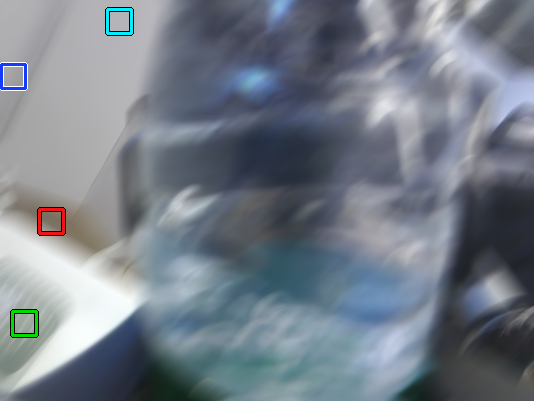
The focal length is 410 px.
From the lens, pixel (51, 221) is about 6 ft away.
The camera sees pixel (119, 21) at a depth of 5 ft.
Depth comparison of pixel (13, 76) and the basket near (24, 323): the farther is pixel (13, 76).
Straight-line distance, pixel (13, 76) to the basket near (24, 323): 4 ft.
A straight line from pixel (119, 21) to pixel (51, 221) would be 3 ft long.
